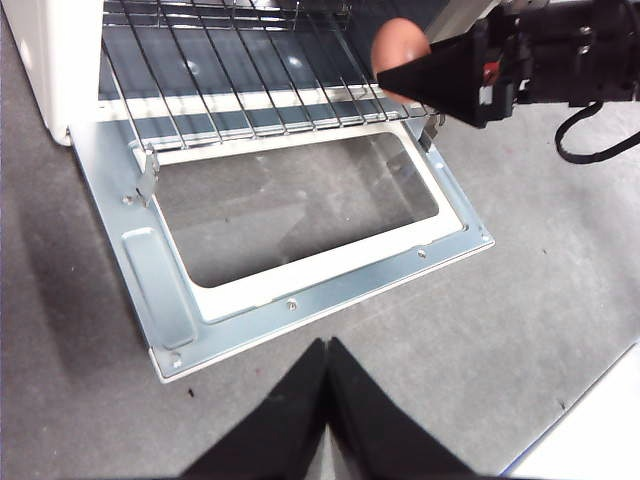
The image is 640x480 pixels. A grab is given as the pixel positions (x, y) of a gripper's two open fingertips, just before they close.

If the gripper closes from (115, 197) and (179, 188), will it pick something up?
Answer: Yes

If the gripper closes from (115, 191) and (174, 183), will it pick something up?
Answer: Yes

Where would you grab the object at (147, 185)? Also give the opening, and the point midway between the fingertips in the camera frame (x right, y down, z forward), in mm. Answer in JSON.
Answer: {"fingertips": [[117, 186], [170, 184]], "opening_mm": 29, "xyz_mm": [-108, -33, 269]}

